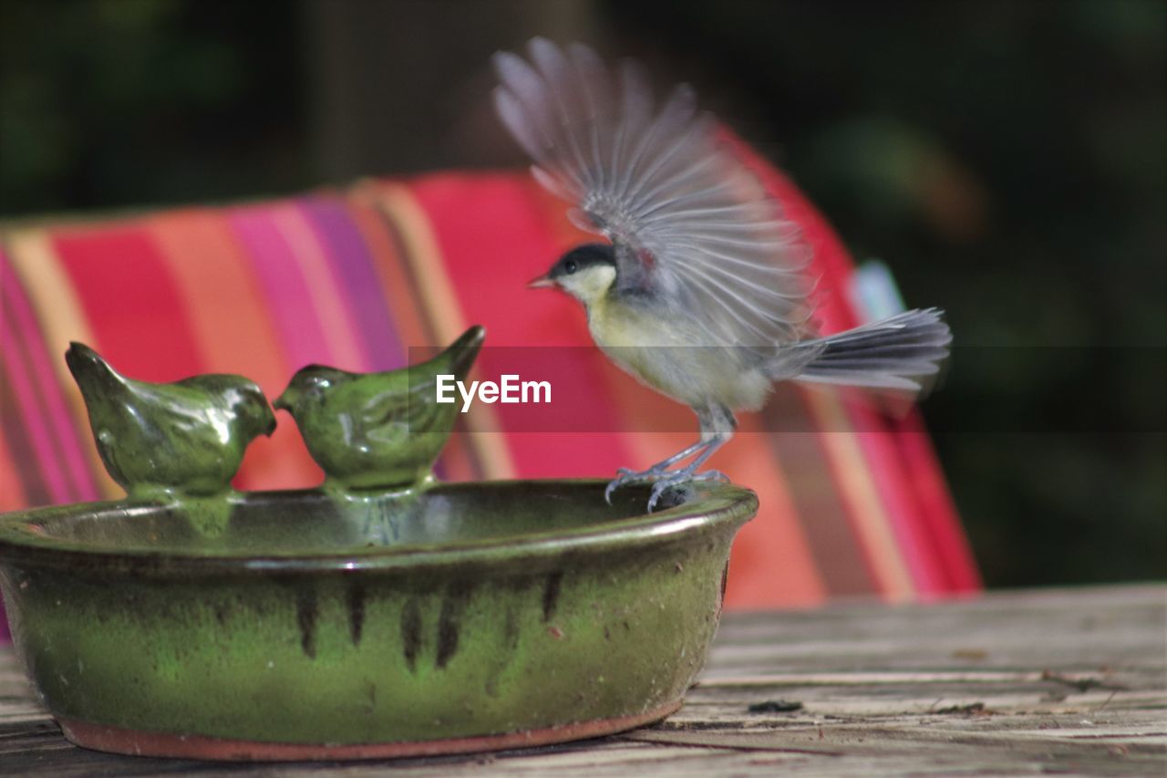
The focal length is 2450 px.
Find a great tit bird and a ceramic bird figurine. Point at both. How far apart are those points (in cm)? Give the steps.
Great tit bird: pixel (686, 253), depth ≈ 77.1 cm
Ceramic bird figurine: pixel (170, 428), depth ≈ 76.2 cm
Offset across the image ≈ 17.0 cm
Depth offset = 77.1 - 76.2 = 0.9 cm
Total distance = sqrt(offset across the image^2 + depth offset^2) = sqrt(17.0^2 + 0.9^2) = 17.0 cm
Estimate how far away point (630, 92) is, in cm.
73.1
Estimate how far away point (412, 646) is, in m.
0.690
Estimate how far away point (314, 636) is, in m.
0.687
